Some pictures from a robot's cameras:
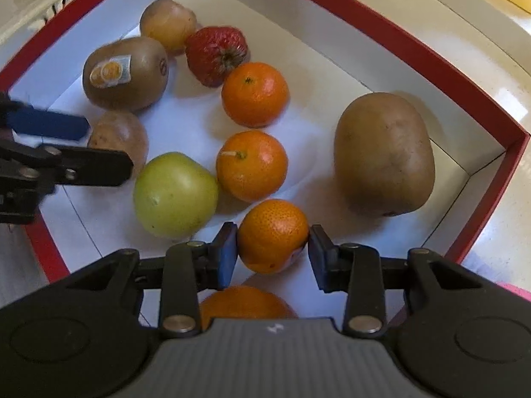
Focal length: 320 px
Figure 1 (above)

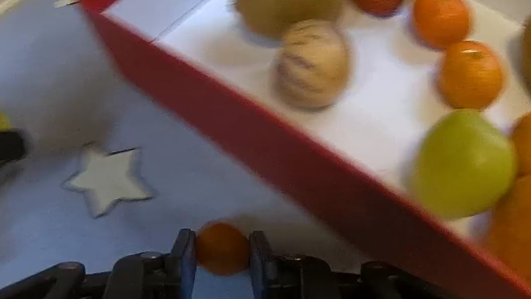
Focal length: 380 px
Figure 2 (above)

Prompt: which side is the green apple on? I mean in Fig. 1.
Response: left

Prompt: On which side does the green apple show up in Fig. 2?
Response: right

